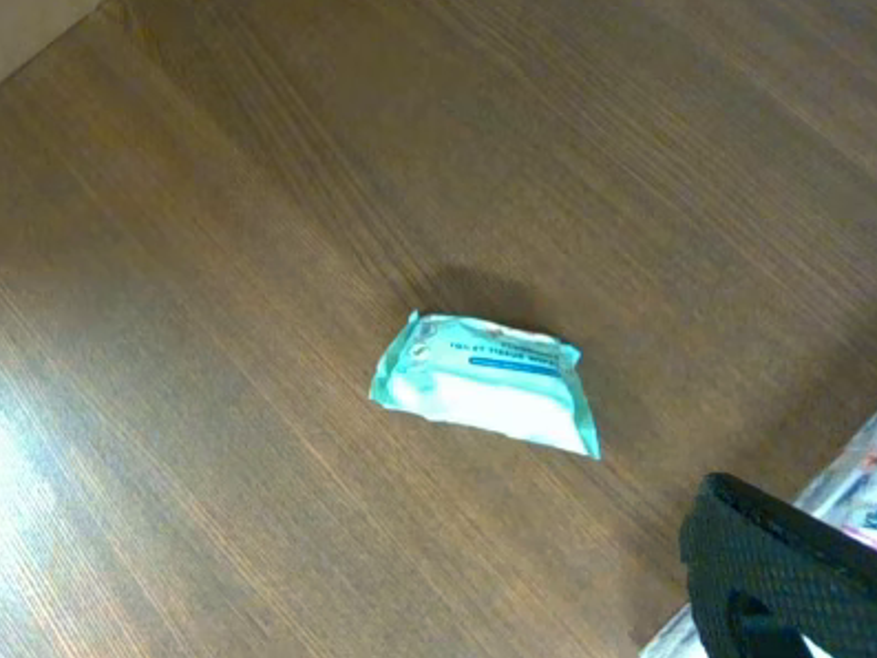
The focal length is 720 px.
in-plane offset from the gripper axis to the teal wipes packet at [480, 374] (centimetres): right: 7.7; down: 15.2
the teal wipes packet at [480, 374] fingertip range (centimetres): 30.4
